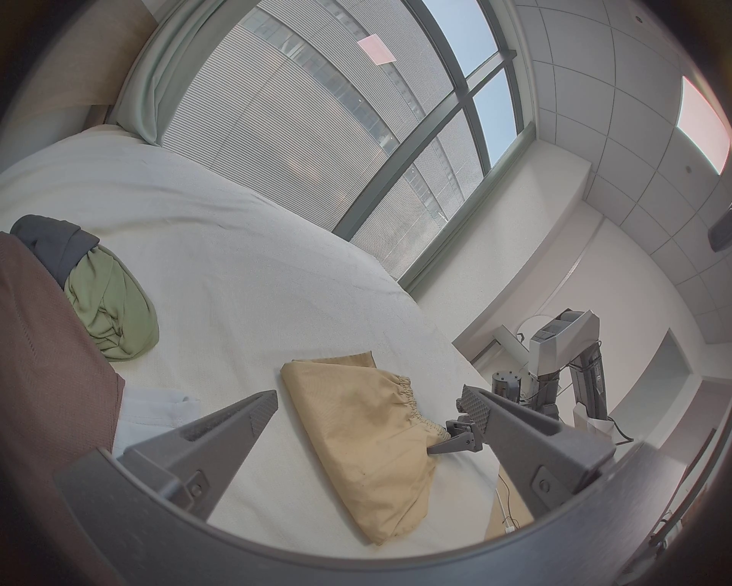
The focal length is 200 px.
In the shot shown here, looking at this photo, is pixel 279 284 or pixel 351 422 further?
pixel 279 284

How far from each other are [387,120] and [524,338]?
259.6cm

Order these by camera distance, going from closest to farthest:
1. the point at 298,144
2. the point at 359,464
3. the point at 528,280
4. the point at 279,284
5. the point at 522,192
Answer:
the point at 359,464 → the point at 279,284 → the point at 298,144 → the point at 522,192 → the point at 528,280

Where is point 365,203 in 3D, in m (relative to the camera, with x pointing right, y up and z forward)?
(-0.002, 0.671, 1.388)

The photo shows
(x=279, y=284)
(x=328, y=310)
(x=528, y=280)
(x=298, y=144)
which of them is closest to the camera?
(x=279, y=284)

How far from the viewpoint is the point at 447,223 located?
1928 mm

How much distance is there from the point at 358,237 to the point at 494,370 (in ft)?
7.40

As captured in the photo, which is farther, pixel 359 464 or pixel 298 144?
pixel 298 144

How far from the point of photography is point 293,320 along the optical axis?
36.0 centimetres

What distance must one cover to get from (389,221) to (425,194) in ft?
1.43

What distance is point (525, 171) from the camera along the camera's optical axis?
63.68 inches

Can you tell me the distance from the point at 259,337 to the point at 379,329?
15.02 inches

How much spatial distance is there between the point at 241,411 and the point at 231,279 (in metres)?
0.33

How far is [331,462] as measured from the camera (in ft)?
0.56

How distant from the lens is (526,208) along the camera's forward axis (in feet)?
5.27

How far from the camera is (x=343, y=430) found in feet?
0.70

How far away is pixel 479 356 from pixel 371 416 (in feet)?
8.14

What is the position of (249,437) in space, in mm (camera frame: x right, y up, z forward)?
(-48, -59, 63)

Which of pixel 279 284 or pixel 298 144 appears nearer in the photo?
pixel 279 284

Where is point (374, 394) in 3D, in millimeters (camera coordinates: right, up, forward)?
(13, -160, 292)

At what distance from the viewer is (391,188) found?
1396 mm

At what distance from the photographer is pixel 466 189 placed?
6.094ft

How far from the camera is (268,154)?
0.88 meters
